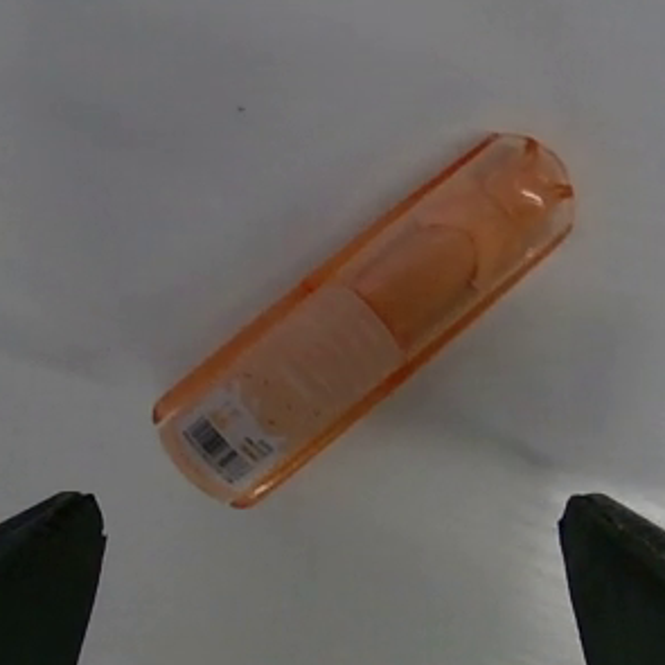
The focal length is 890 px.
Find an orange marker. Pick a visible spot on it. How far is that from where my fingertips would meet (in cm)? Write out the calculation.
Where the fingertips would meet: pixel (325, 510), depth ≈ 14.9 cm
Orange marker: pixel (366, 318), depth ≈ 14.8 cm
Forward = object depth − fingertip depth = 14.8 − 14.9 = -0.1 cm
Right of the fingertips ≈ 0.7 cm
Down from the fingertips ≈ -3.2 cm
Straight-line distance = √(forward² + right² + down²) = √((-0.1)² + 0.7² + (-3.2)²) = 3.3 cm
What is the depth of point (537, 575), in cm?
17.1
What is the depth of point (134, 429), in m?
0.180
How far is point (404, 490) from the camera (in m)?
0.171
